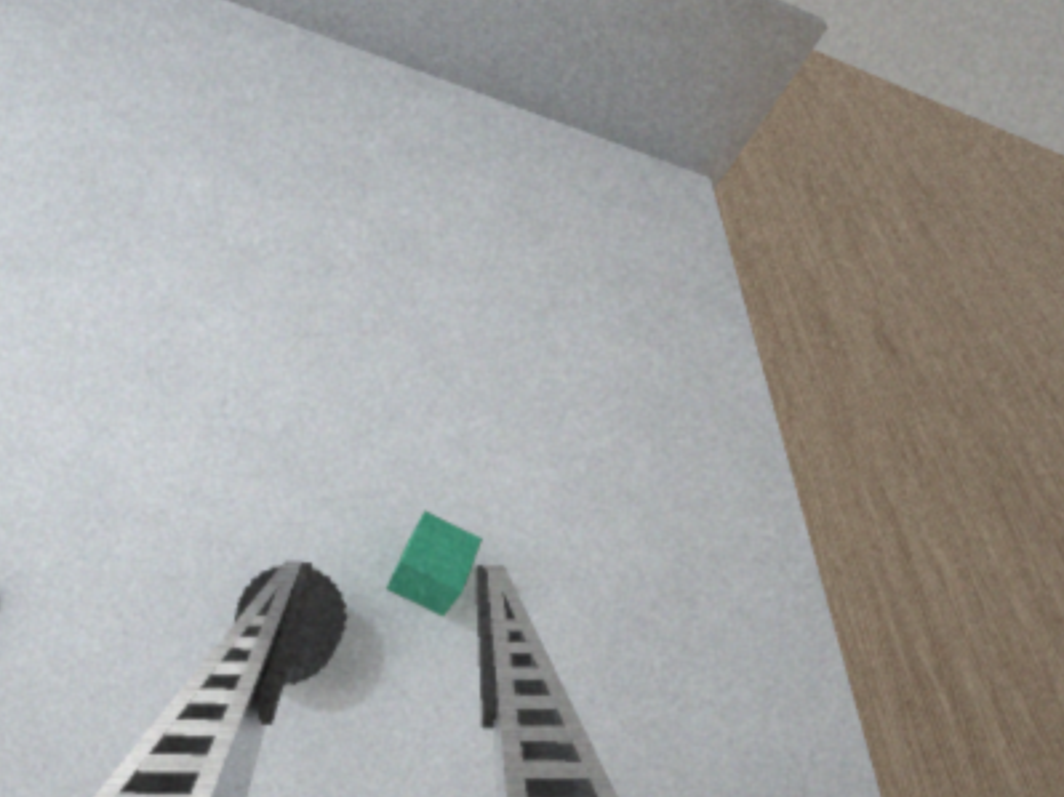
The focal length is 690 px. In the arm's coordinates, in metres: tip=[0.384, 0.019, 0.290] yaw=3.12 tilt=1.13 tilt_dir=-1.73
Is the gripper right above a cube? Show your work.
Cube: pixel (436, 563)
Going straight down, the gripper lands at: (283, 768)
Gap right in the image ≈ 0.053 m
Gap up in the image ≈ 0.086 m
Image right, in the arm's axes = (cos(yaw), sin(yaw)) = (cos(3.12), sin(3.12)) = (-1.000, 0.022)
Image up, in the arm's axes = (-sin(yaw), cos(yaw)) = (-0.022, -1.000)
Move = gap right × image right + gap up × image up = 0.053 × (-1.000, 0.022) + 0.086 × (-0.022, -1.000) = (-0.055, -0.085) m
New position = tip + move = (0.384, 0.019) + (-0.055, -0.085) = (0.329, -0.066) m
Distance to move = √((-0.055)² + (-0.085)²) = 0.101 m
Lined up (within 0.02 m)? 0.101 ≥ 0.02, so no
